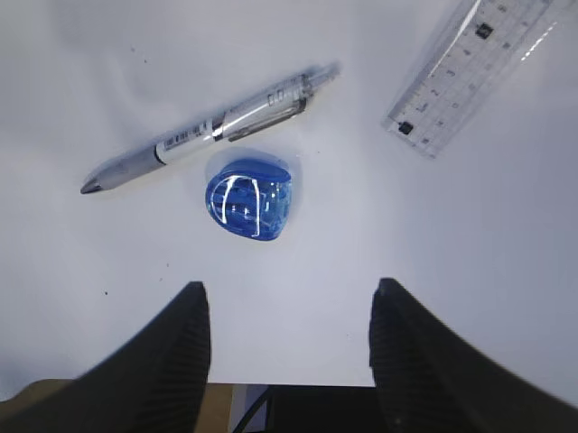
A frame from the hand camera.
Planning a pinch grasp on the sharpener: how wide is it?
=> Roughly 1.6 inches.
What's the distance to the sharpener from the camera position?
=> Roughly 8.3 inches.
